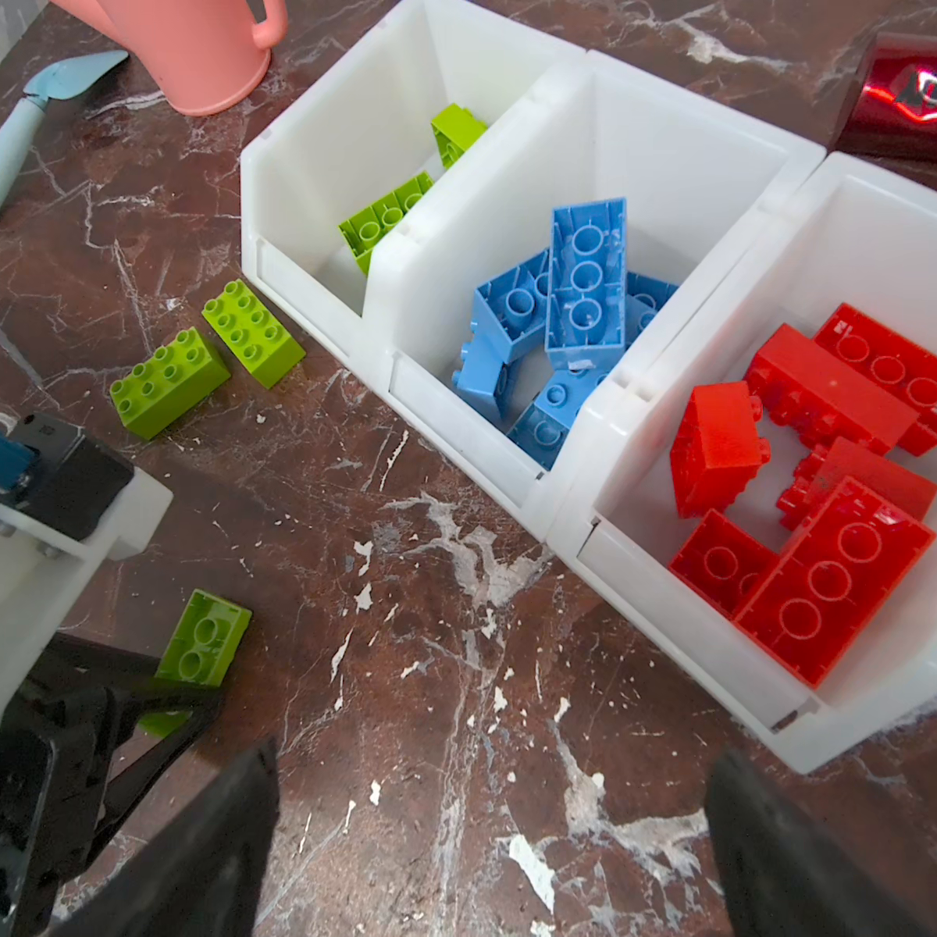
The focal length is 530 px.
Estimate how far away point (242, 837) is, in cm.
8.1
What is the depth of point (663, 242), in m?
0.298
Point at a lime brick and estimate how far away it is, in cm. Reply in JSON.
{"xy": [459, 128], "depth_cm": 31.8}
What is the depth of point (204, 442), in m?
0.321
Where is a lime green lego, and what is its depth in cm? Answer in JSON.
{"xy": [183, 372], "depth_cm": 31.7}
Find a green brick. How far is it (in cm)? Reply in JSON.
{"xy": [235, 314], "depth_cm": 32.4}
